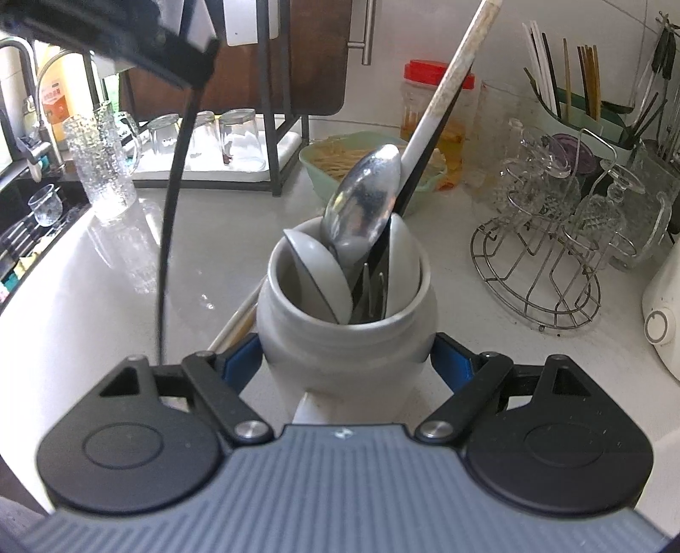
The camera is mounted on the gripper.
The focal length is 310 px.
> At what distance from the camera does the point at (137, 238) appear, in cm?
around 33.0 cm
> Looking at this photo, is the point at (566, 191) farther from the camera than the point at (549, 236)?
no
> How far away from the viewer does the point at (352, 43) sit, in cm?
around 33.6 cm
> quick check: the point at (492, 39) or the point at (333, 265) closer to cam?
the point at (333, 265)
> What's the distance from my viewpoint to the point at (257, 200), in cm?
around 38.2 cm
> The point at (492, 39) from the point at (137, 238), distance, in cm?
around 54.9 cm
